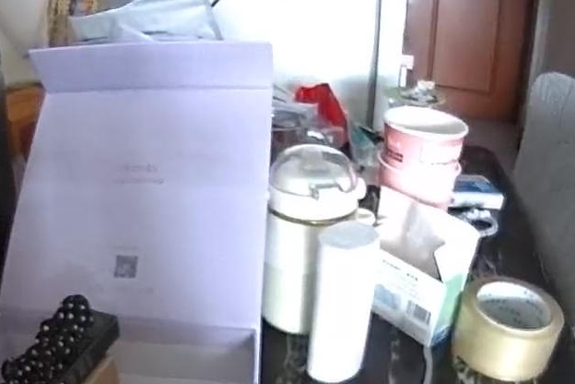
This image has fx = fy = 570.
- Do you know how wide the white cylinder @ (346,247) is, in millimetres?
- About 46 millimetres.
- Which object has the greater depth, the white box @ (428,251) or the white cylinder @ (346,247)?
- The white box.
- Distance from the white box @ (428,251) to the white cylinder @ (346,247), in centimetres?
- About 13.5 centimetres.
